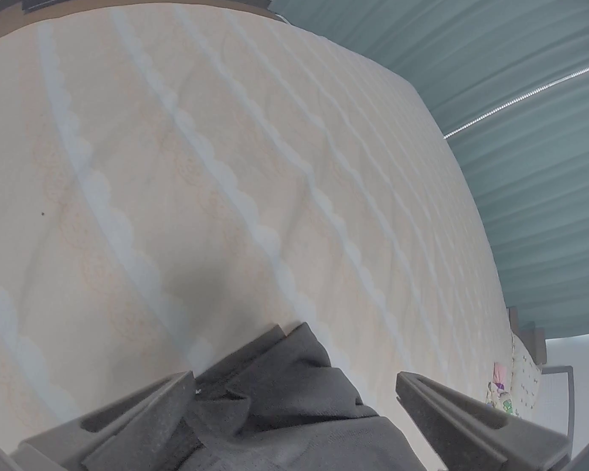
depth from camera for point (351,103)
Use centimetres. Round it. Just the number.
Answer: 34
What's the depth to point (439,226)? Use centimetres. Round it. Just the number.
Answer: 40
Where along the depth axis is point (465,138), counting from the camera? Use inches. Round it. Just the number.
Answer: 43
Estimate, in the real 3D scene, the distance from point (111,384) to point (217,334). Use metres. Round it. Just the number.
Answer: 0.06
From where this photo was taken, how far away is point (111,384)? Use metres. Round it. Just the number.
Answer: 0.07
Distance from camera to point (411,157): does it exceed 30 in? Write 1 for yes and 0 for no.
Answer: 0
